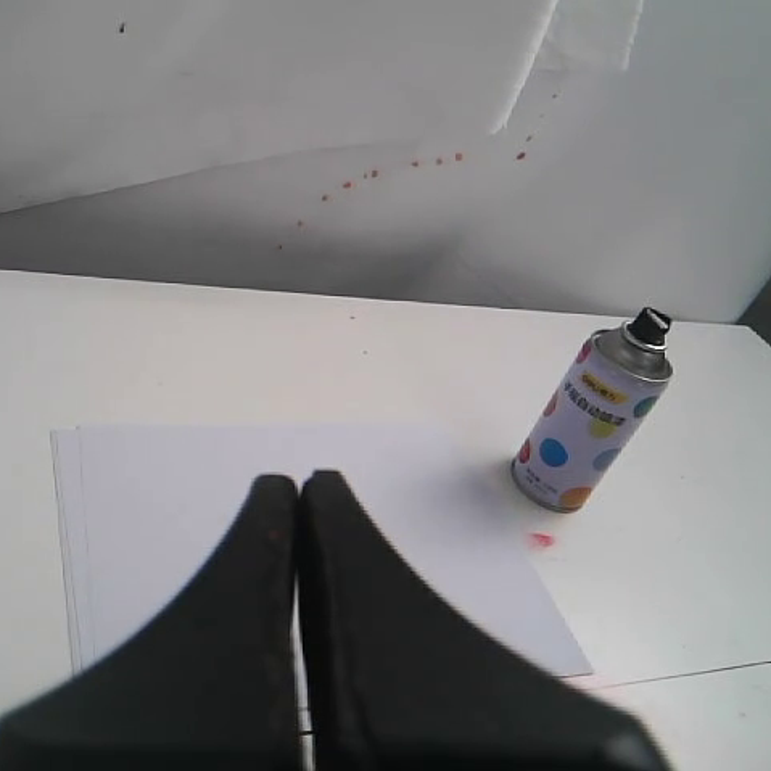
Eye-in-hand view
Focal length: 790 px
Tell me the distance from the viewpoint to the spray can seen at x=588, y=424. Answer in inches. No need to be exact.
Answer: 22 in
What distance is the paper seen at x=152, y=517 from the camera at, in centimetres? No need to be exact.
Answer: 50 cm
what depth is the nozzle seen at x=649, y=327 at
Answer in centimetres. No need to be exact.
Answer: 54 cm
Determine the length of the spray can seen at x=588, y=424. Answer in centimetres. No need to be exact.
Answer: 17 cm
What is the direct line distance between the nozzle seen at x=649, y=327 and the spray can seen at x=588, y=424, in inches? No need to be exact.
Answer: 3 in
